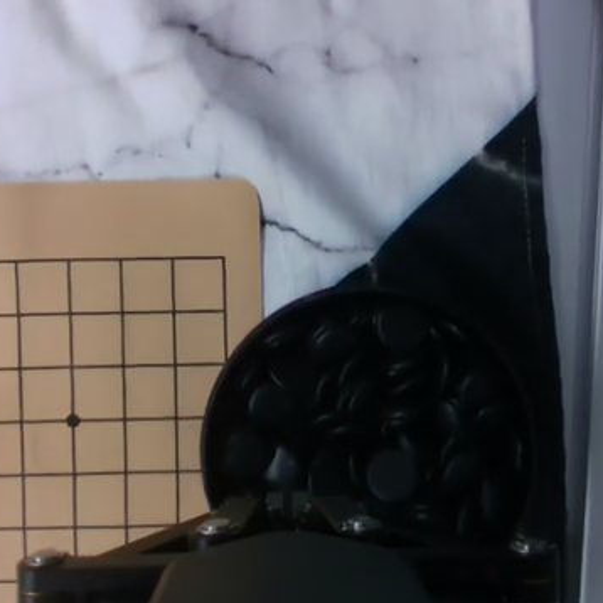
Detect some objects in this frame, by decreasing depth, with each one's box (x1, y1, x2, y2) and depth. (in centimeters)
- black go stone: [308, 450, 350, 497]; 30.2 cm
- black go stone: [367, 448, 418, 504]; 30.1 cm
- black go stone: [340, 384, 381, 419]; 30.1 cm
- black go stone: [248, 384, 295, 428]; 30.1 cm
- black go stone: [224, 430, 269, 480]; 30.1 cm
- black round bowl: [200, 290, 537, 542]; 30.0 cm
- black go stone: [269, 355, 318, 394]; 30.0 cm
- black go stone: [376, 305, 430, 354]; 29.9 cm
- black go stone: [310, 323, 357, 366]; 29.9 cm
- black go stone: [441, 450, 482, 497]; 29.6 cm
- black go stone: [472, 404, 514, 446]; 29.6 cm
- black go stone: [458, 372, 494, 414]; 29.6 cm
- black go stone: [456, 488, 483, 539]; 29.5 cm
- black go stone: [480, 477, 512, 536]; 29.3 cm

